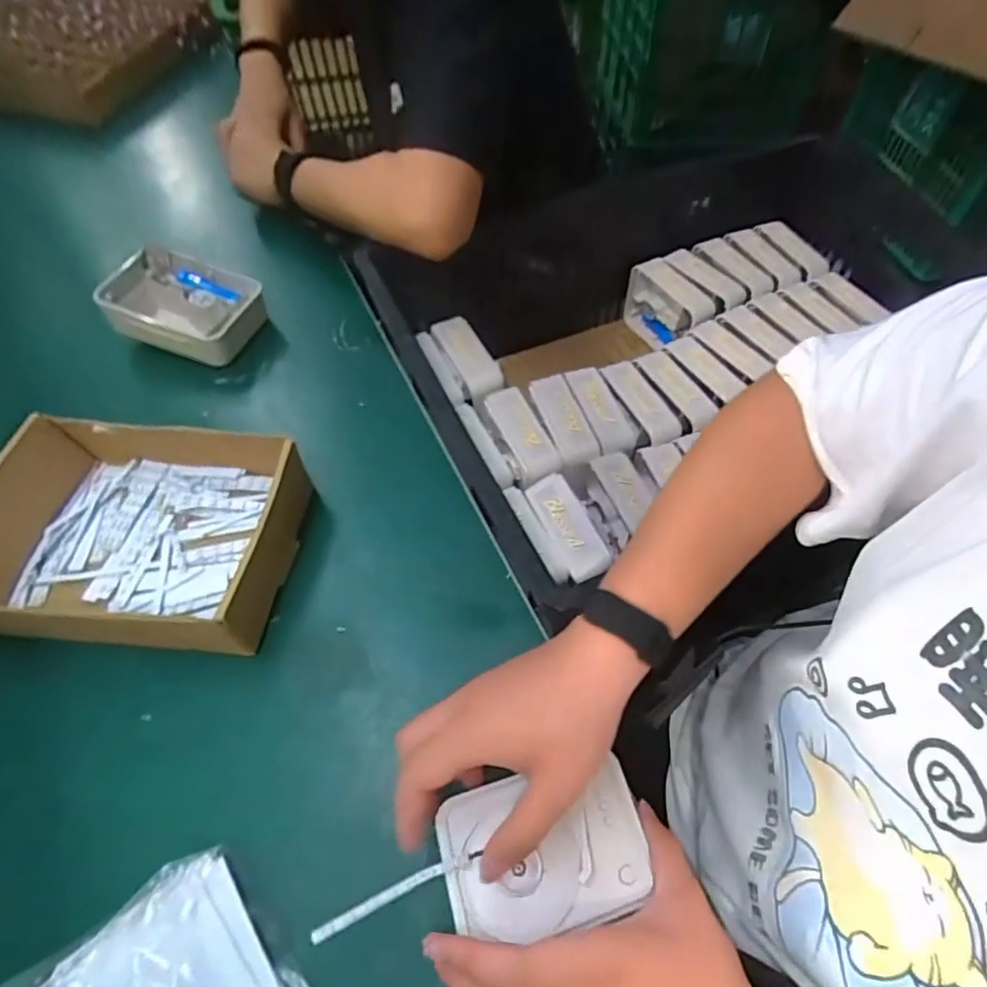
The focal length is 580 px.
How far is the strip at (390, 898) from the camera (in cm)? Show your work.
Endpoints: (309, 939), (476, 852)
Actual size ≈ 11.0 cm
Apparent size = sqrt((476 - 309)^2 + (939 - 852)^2) = 188 px
Depth = focal length * actual size / apparent size = 580 * 11.0 / 188 = 33.9 cm
